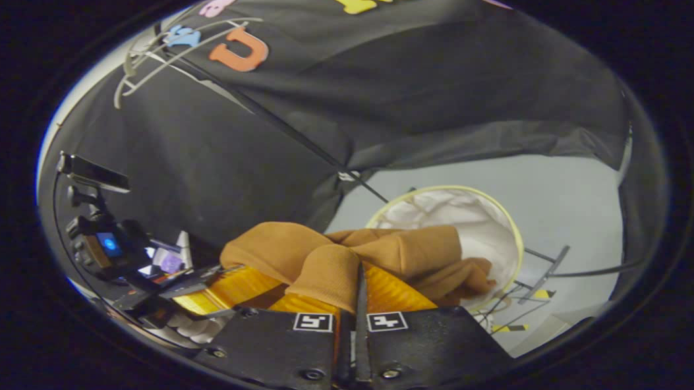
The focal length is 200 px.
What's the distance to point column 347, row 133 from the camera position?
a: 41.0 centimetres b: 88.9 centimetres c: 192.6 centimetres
b
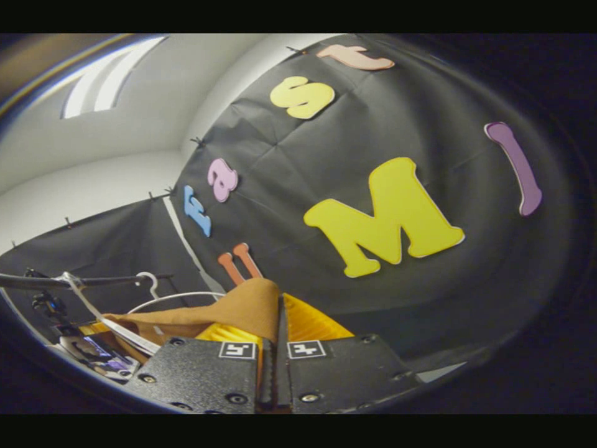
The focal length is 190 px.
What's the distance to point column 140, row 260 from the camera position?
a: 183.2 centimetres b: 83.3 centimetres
b
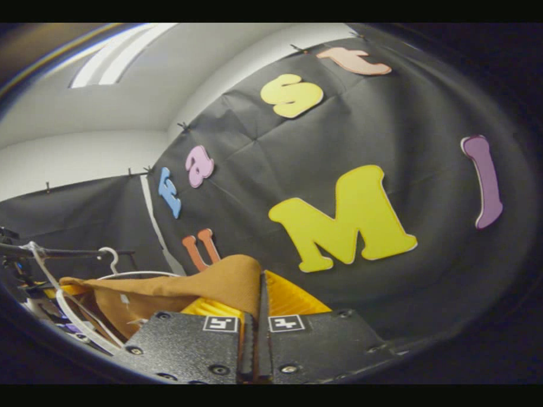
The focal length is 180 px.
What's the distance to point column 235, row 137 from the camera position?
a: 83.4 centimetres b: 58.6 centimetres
b
